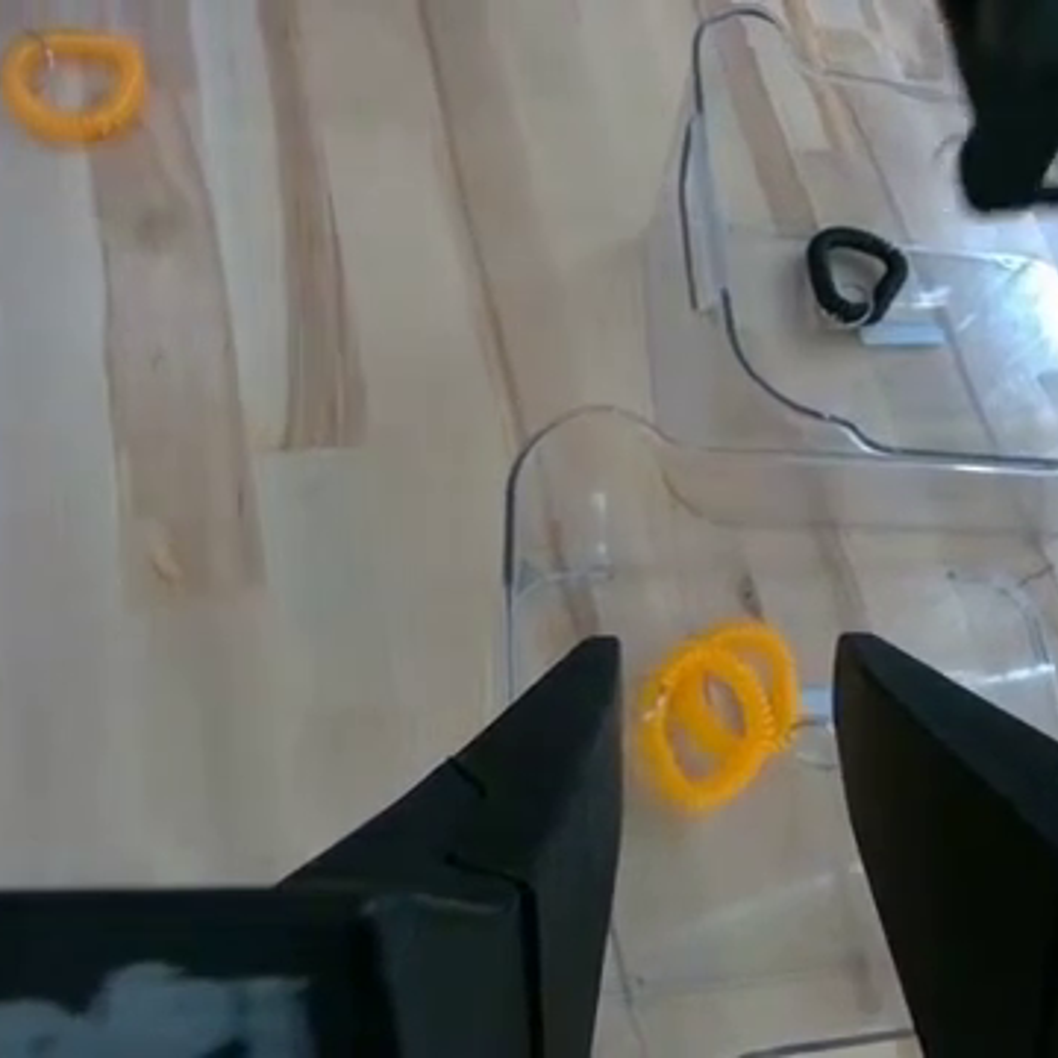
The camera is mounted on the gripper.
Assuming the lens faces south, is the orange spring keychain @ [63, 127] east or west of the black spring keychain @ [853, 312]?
East
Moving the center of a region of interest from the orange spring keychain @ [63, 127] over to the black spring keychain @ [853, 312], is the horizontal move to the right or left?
Right
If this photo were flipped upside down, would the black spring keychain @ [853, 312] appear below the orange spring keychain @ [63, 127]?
No
